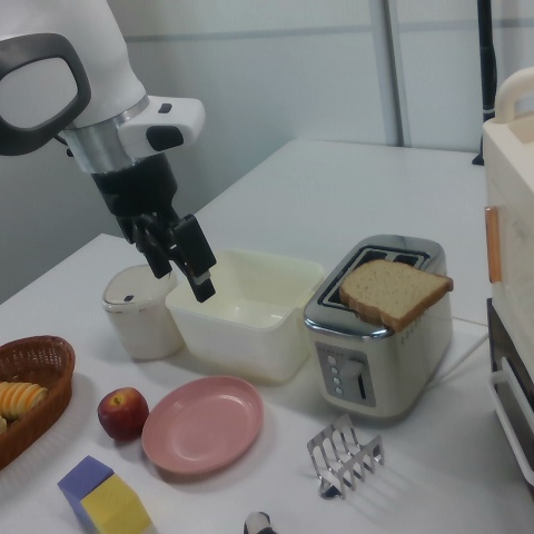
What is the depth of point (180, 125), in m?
0.611
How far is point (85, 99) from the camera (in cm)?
57.4
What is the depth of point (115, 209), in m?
0.667
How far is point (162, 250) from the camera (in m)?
0.691
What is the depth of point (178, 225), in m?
0.653
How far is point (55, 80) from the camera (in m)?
0.542
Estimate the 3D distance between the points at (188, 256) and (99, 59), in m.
0.198
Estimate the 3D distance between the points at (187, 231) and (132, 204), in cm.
5.9
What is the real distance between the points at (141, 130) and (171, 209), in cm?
9.3
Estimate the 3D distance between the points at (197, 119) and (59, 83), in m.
0.132
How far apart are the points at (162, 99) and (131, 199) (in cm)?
10.1
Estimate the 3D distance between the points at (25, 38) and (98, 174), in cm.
16.0
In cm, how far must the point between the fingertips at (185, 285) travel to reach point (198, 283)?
6.3
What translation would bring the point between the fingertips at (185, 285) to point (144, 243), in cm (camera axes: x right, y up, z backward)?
-4.4, 4.7, 1.1
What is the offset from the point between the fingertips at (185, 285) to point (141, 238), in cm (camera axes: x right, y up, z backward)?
-4.4, 5.1, 2.5
